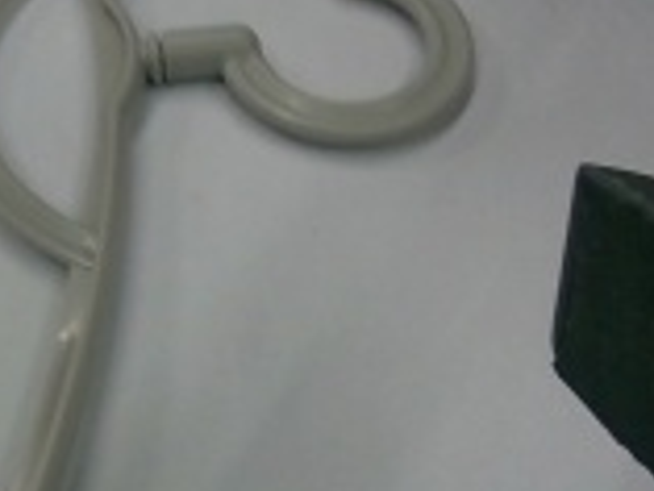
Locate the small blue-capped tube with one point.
I can't see the small blue-capped tube here.
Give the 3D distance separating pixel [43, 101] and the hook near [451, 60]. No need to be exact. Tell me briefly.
Looks like 0.11 m.
